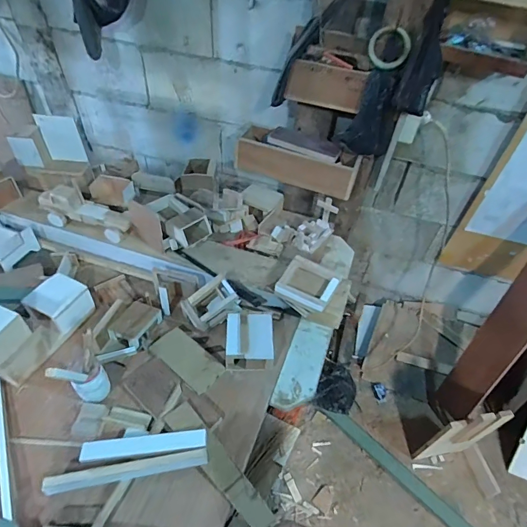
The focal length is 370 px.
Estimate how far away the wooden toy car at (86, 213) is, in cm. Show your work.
Edge pixels: (38, 198), (130, 226)
Real size ~ 26.8 cm
Size in the image = sqrt((130 - 38)**2 + (226 - 198)**2) = 96 px
Distance from the camera = focal length * real size / size in the image = 370 * 26.8 / 96 = 103.3 cm
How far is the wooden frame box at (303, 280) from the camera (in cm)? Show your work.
Edge pixels: (282, 274), (330, 300)
Real size ~ 13.4 cm
Size in the image = sqrt((330 - 282)**2 + (300 - 274)**2) = 55 px
Distance from the camera = focal length * real size / size in the image = 370 * 13.4 / 55 = 90.1 cm
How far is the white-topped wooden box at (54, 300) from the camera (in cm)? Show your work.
Edge pixels: (41, 283), (81, 323)
Real size ~ 13.7 cm
Size in the image = sqrt((81 - 41)**2 + (323 - 283)**2) = 57 px
Distance from the camera = focal length * real size / size in the image = 370 * 13.7 / 57 = 88.9 cm
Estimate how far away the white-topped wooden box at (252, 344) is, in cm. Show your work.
Edge pixels: (249, 312), (249, 369)
Real size ~ 13.2 cm
Size in the image = 369 - 312 = 57 px
Distance from the camera = focal length * real size / size in the image = 370 * 13.2 / 57 = 85.7 cm
